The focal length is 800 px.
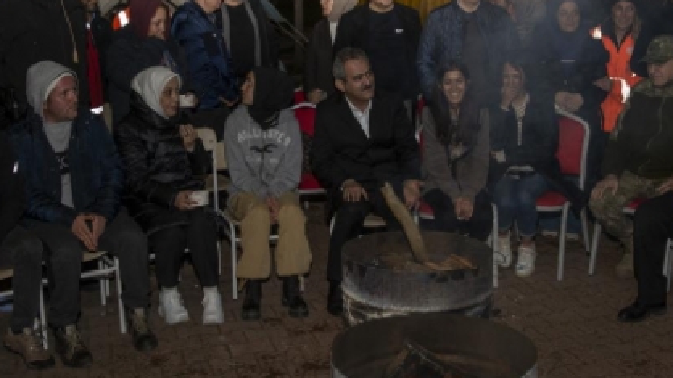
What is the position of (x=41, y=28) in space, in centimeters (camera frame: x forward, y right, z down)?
(554, -204, -111)

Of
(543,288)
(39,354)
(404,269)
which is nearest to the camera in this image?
(404,269)

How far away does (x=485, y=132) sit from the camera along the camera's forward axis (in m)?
5.96

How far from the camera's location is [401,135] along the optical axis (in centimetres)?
594

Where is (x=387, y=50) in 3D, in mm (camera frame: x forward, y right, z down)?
(7068, 451, -1229)

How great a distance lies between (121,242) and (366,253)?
6.34 ft

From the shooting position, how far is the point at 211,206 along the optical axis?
6468mm

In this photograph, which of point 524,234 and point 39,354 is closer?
point 39,354

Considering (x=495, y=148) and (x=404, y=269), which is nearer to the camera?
(x=404, y=269)

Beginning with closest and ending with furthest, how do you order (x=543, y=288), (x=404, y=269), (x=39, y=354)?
1. (x=404, y=269)
2. (x=39, y=354)
3. (x=543, y=288)

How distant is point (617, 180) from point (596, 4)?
6.95ft

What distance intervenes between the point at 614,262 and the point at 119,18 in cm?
575

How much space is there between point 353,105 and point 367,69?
0.30 meters

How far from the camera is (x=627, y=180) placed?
6.09m

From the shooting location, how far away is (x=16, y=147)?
203 inches

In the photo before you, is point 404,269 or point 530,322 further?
point 530,322

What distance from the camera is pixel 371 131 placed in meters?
5.85

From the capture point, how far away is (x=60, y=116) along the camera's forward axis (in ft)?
17.1

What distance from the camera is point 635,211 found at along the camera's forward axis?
18.8ft

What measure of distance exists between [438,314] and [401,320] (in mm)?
160

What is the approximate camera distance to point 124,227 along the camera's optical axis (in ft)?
17.6

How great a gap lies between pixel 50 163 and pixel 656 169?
14.1ft

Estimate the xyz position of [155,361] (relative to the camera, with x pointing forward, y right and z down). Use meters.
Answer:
(5.09, -1.14, 1.08)
